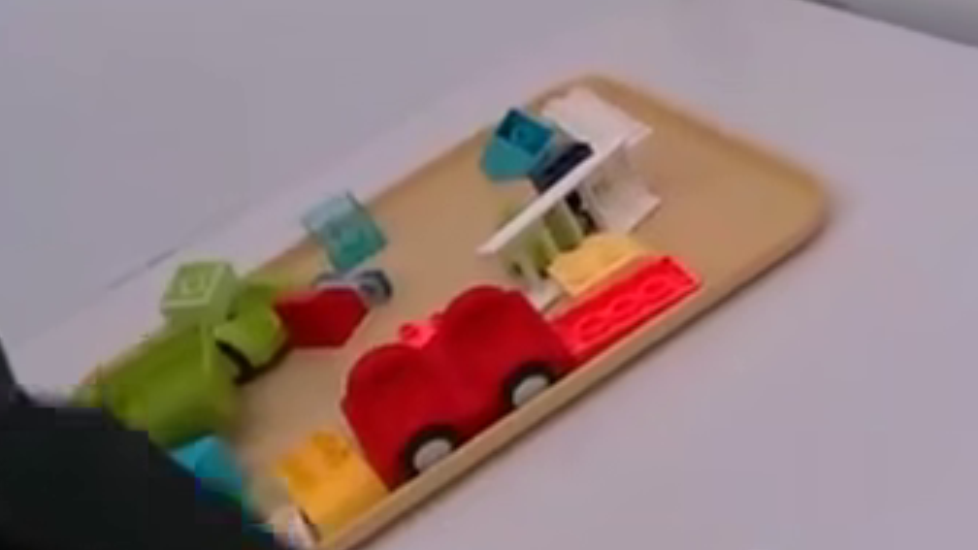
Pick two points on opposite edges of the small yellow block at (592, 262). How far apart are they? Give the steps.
True size: about 3.9 cm
Edge pixels: (559, 284), (630, 238)
Apparent size = sqrt((630 - 559)^2 + (284 - 238)^2) = 85 px
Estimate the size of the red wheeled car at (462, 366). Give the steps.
True size: about 9.3 cm
Edge pixels: (356, 438), (540, 315)
Apparent size = sqrt((540 - 356)^2 + (438 - 315)^2) = 221 px
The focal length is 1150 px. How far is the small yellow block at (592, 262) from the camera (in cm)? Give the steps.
Distance from the camera = focal length * true size / apparent size = 1150 * 3.9 / 85 = 52.8 cm
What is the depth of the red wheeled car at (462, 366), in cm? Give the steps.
Distance from the camera = focal length * true size / apparent size = 1150 * 9.3 / 221 = 48.4 cm
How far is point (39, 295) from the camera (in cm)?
74.6
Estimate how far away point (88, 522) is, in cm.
11.2
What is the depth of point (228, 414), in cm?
55.0
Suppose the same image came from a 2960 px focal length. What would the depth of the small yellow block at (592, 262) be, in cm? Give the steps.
Distance from the camera = focal length * true size / apparent size = 2960 * 3.9 / 85 = 135.8 cm
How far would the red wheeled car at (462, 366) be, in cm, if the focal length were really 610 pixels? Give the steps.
Distance from the camera = focal length * true size / apparent size = 610 * 9.3 / 221 = 25.7 cm
